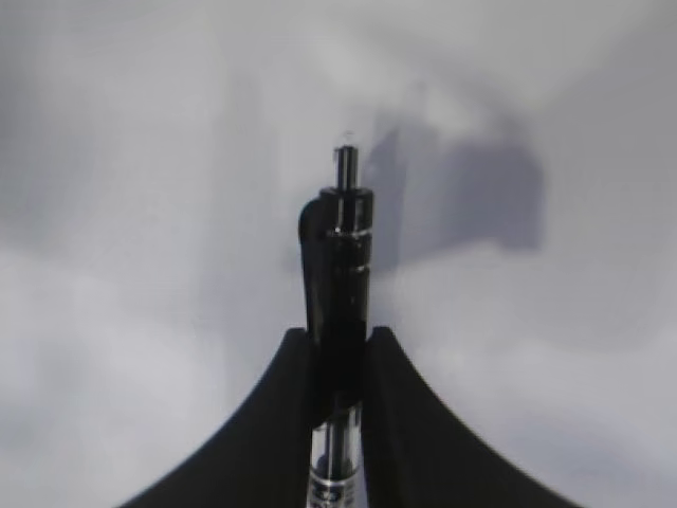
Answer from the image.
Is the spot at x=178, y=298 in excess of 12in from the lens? No.
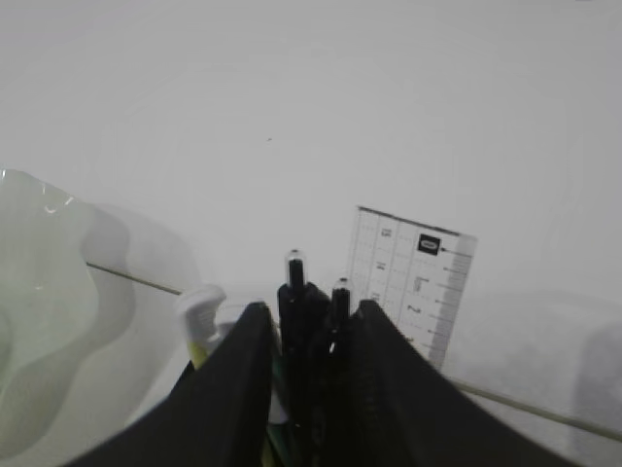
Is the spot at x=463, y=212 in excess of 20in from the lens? No.
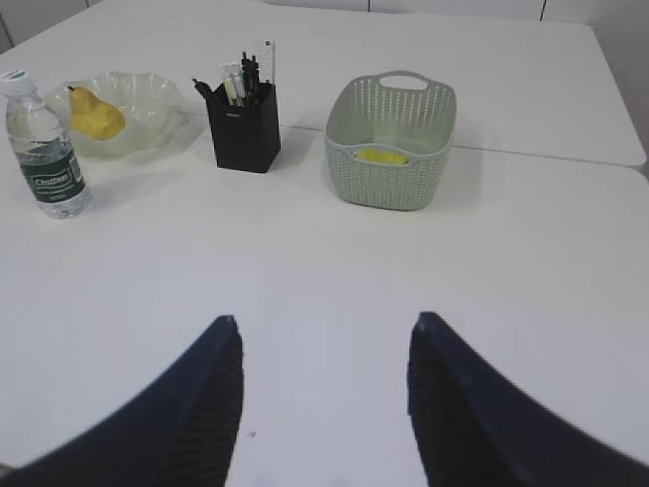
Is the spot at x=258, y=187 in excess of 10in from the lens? Yes.
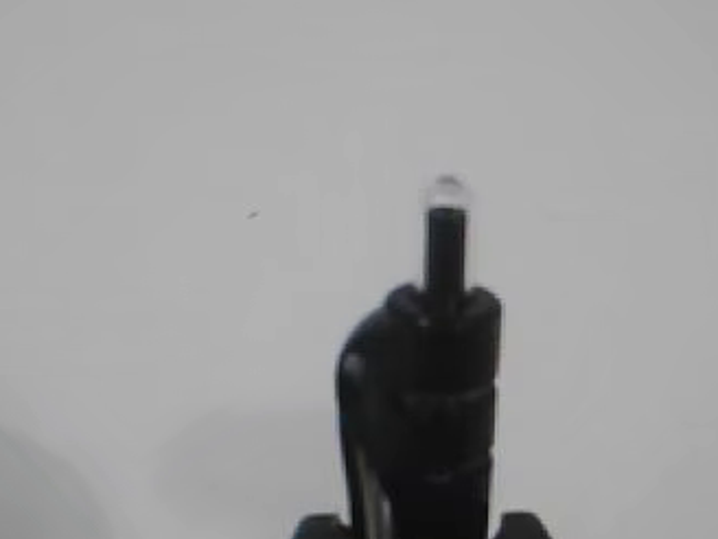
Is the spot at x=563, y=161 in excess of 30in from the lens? No.
